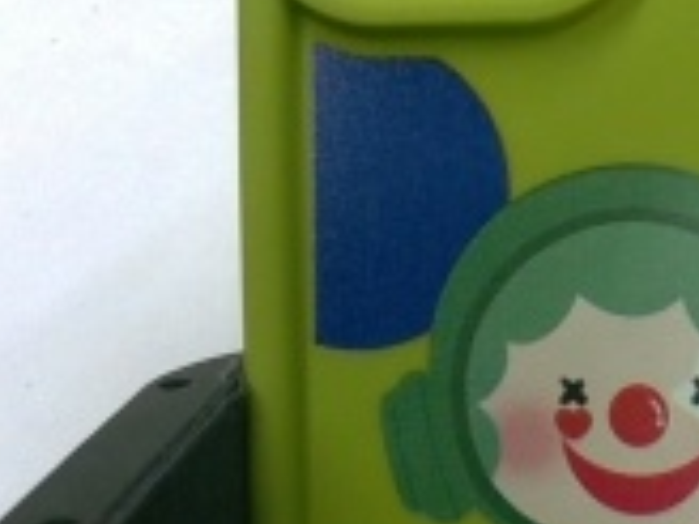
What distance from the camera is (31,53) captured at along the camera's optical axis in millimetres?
286

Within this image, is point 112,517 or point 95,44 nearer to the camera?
point 112,517

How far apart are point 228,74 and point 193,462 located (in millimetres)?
203

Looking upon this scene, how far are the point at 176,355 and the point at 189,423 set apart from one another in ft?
0.442

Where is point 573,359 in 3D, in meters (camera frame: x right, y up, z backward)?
(0.019, -0.008, -0.079)

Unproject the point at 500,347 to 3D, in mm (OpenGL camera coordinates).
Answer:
(13, -7, -80)

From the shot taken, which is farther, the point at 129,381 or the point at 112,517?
the point at 129,381

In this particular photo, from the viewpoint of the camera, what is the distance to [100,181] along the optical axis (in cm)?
25.0

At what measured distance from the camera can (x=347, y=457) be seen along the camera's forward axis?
0.083 meters

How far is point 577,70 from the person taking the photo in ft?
0.264

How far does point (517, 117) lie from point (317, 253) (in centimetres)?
2.1

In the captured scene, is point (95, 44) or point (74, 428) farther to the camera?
point (95, 44)

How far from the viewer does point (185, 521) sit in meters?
0.075

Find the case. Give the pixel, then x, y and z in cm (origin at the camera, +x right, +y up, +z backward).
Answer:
(624,257), at (2.4, 0.1, -7.8)

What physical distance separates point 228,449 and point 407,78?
0.117 feet

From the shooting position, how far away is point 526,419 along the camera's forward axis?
3.12 inches

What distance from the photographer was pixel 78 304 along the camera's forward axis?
226mm

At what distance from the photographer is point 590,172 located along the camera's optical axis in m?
0.079
